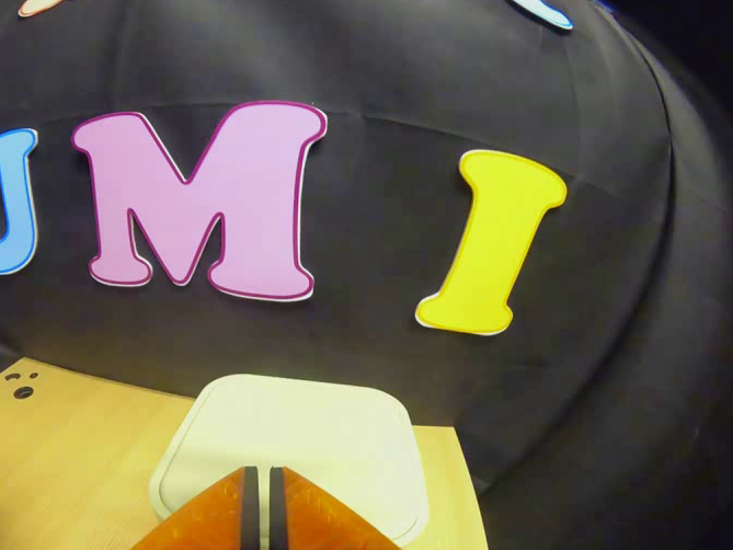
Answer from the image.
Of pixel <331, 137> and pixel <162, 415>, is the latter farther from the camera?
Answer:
yes
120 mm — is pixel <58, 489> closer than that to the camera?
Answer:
no
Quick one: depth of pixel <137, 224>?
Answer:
403 mm
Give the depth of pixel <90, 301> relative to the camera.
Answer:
454 mm
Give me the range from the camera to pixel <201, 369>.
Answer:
557 mm
